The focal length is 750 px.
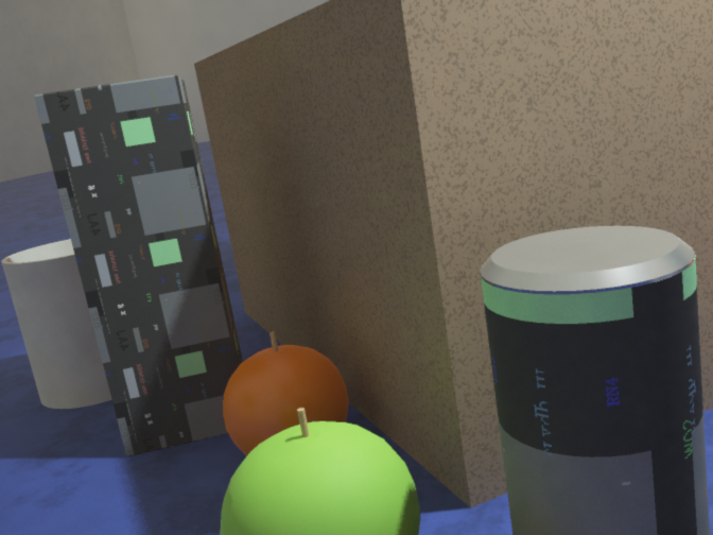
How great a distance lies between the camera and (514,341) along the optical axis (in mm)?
223

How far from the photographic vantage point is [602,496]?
0.721 ft

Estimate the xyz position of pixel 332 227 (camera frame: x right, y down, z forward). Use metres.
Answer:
(-0.013, -0.021, 0.403)

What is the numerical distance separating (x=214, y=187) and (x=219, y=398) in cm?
143.7

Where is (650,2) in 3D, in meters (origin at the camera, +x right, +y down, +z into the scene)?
(0.126, -0.113, 0.315)

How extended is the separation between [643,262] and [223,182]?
18.81 inches

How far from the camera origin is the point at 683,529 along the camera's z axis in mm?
225

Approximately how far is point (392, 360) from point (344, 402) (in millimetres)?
35

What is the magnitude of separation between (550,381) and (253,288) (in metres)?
0.436

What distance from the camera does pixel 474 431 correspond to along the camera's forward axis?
0.315 m

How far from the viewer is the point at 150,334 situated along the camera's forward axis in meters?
0.417

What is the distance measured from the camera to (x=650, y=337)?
0.682 ft

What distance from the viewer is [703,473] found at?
232mm

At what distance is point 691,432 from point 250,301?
47.0cm

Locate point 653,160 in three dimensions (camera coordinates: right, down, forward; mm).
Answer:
(133, -48, 329)

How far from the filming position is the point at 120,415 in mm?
423

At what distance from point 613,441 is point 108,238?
0.939 feet

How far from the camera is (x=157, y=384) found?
0.423 meters
